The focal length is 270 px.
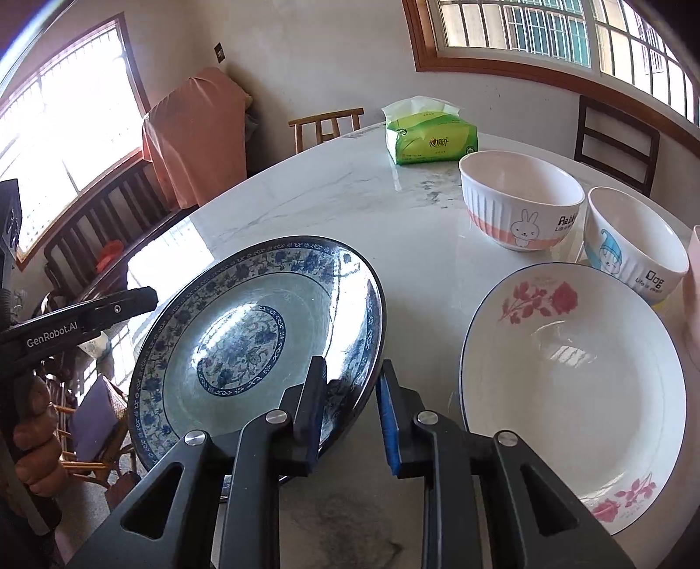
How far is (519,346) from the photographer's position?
14.1cm

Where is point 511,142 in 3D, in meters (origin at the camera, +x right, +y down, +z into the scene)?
(0.322, -0.304, 0.396)

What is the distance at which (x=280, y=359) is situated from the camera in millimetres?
161

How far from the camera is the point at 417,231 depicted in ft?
0.79

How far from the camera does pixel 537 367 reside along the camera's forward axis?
129mm

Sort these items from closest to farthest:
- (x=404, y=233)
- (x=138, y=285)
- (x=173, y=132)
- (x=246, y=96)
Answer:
(x=404, y=233), (x=138, y=285), (x=173, y=132), (x=246, y=96)

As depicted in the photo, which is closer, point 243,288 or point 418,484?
point 418,484

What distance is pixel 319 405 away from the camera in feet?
0.30

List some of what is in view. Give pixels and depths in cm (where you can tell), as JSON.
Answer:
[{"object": "tabletop", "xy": [411, 262], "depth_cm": 21.2}, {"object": "rose plate", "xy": [573, 385]}]

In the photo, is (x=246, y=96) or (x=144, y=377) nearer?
(x=144, y=377)

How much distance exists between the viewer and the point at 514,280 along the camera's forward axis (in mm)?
144

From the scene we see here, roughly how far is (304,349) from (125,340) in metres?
0.23

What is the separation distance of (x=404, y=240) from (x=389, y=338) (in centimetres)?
10.4

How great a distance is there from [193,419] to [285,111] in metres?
1.99

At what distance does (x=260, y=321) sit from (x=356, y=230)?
0.13m

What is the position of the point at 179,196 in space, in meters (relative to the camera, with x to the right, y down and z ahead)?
(-1.320, -0.789, 1.706)

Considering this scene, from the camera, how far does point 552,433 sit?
0.330 feet

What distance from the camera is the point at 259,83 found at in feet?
4.78
